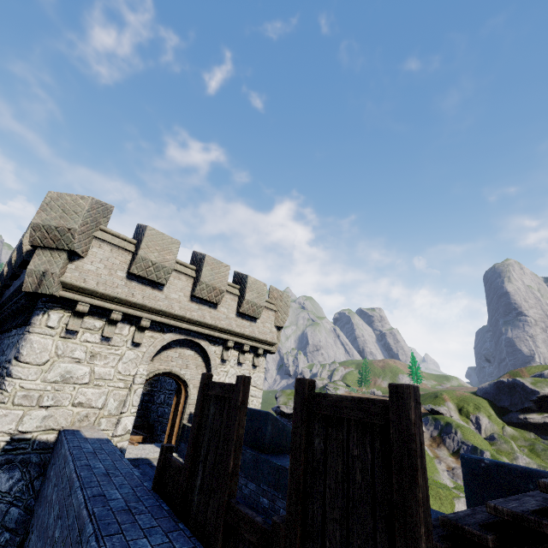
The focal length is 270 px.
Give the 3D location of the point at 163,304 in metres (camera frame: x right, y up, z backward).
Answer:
(-4.14, -1.14, -10.23)

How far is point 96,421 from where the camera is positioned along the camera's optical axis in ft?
27.7

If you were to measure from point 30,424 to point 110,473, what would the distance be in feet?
15.4

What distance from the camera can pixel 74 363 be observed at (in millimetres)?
8312

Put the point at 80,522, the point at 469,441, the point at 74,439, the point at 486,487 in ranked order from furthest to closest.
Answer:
the point at 469,441 → the point at 74,439 → the point at 486,487 → the point at 80,522

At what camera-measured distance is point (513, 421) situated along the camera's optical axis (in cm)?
5375

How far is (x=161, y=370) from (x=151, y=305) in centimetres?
265

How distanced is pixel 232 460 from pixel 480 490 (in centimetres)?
355

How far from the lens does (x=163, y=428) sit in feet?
49.9

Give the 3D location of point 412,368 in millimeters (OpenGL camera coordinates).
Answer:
(34256, -23438, -67875)

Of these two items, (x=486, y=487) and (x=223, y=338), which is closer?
(x=486, y=487)

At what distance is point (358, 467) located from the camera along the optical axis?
6.31ft

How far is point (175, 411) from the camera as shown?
11023 millimetres

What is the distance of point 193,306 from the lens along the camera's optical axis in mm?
11180

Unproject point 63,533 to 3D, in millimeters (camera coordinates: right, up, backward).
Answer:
(-2886, -3556, -3762)

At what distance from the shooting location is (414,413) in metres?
1.73

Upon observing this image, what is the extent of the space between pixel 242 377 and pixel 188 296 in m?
8.41

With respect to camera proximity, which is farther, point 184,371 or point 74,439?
point 184,371

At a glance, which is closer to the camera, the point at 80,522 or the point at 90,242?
the point at 80,522

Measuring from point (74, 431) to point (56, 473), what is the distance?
1642 millimetres

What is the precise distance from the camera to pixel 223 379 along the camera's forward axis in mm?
12195

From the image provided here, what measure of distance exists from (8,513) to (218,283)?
27.5 feet

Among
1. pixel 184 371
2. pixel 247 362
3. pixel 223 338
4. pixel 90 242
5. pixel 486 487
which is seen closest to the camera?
pixel 486 487
